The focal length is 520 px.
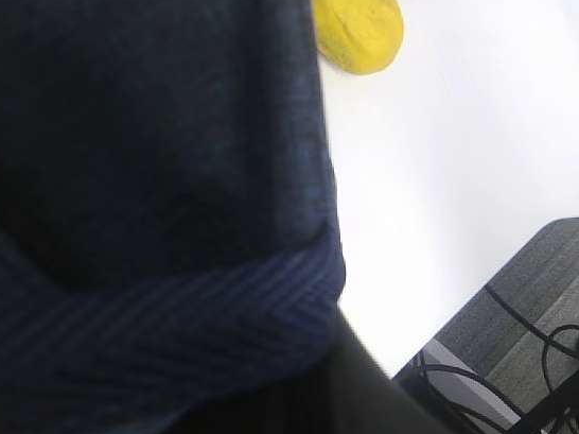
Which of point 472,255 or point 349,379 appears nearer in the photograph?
point 349,379

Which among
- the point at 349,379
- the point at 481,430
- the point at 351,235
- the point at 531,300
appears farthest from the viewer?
the point at 531,300

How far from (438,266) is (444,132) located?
8.6 centimetres

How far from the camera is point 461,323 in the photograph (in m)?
1.346

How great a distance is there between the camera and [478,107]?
13.60 inches

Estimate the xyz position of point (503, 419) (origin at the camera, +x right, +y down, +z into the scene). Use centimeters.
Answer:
(23.6, 22.3, 58.9)

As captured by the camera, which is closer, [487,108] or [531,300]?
[487,108]

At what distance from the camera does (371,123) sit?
311 mm

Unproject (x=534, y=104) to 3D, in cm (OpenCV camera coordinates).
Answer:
(17.3, -7.9, 36.7)

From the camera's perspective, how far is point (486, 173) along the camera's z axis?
1.145 ft

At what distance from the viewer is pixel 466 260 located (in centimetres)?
34.4

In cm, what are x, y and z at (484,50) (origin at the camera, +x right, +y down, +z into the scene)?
(13.0, -11.1, 34.6)

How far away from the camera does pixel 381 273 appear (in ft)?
1.035

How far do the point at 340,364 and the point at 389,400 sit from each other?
0.012m

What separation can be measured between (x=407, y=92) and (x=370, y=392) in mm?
268

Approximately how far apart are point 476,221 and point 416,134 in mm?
74

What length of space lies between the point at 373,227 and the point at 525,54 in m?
0.172

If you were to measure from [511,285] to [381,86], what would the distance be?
1263 mm

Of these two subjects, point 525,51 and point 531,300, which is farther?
point 531,300

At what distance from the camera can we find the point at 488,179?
13.78 inches

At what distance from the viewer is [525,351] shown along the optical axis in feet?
4.764

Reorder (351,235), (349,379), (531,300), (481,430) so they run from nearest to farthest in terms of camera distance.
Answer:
1. (349,379)
2. (351,235)
3. (481,430)
4. (531,300)

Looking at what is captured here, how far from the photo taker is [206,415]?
0.074 metres
